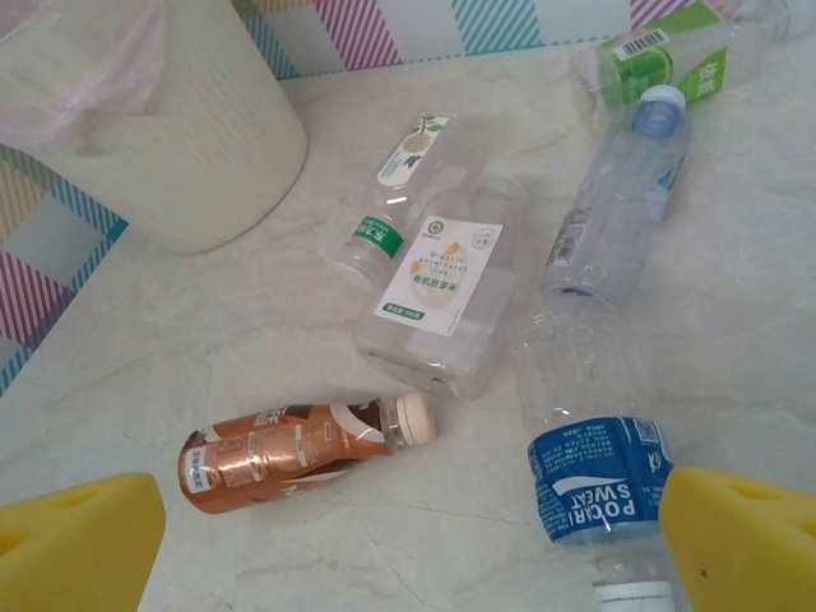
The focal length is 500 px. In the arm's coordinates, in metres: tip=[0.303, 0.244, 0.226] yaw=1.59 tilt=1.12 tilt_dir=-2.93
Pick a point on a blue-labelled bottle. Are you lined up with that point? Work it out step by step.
Blue-labelled bottle: pixel (592, 472)
Where the gripper would land if lowered vertically: (565, 604)
Gap right in the picture ≈ 0.029 m
Gap up in the picture ≈ 0.044 m
Picture right, in the arm's axes = (cos(yaw), sin(yaw)) = (cos(1.59), sin(1.59)) = (-0.019, 1.000)
Picture up, in the arm's axes = (-sin(yaw), cos(yaw)) = (-1.000, -0.019)
Move = gap right × picture right + gap up × picture up = 0.029 × (-0.019, 1.000) + 0.044 × (-1.000, -0.019) = (-0.045, 0.028) m
Target = tip + move = (0.303, 0.244) + (-0.045, 0.028) = (0.258, 0.272) m
Length of the move = √((-0.045)² + 0.028²) = 0.053 m
Lined up (within 0.02 m)? 0.053 ≥ 0.02, so no
